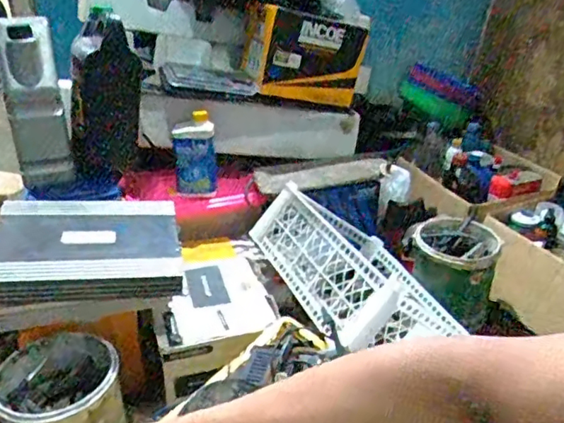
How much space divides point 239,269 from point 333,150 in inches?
22.11

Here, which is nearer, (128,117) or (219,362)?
(219,362)

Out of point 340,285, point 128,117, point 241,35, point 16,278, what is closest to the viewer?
point 16,278

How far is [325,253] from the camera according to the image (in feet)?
3.231

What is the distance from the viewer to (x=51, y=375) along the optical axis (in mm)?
877

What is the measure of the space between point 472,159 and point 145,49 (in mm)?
976

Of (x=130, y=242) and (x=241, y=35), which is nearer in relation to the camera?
(x=130, y=242)

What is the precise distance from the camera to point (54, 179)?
1104 millimetres

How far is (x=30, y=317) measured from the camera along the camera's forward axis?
86.3 centimetres

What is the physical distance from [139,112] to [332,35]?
0.473 metres

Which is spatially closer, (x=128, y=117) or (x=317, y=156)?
(x=128, y=117)

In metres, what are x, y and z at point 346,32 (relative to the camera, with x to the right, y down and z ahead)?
(0.149, -0.414, 1.255)

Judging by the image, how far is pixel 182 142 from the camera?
1.206 metres

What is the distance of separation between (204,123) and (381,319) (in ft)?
1.994

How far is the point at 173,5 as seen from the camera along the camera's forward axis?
129.1 centimetres

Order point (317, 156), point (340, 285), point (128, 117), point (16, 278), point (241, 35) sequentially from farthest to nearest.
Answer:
point (317, 156), point (241, 35), point (128, 117), point (340, 285), point (16, 278)

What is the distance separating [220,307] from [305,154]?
64.0cm

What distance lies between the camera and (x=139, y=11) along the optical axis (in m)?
1.326

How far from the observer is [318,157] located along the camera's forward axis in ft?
5.022

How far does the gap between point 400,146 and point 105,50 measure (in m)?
0.977

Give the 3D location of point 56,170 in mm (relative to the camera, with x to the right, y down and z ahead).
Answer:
(-447, -82, 1094)

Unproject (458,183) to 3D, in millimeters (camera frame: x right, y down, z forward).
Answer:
(488, -77, 1503)

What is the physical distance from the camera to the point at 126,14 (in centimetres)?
134.3
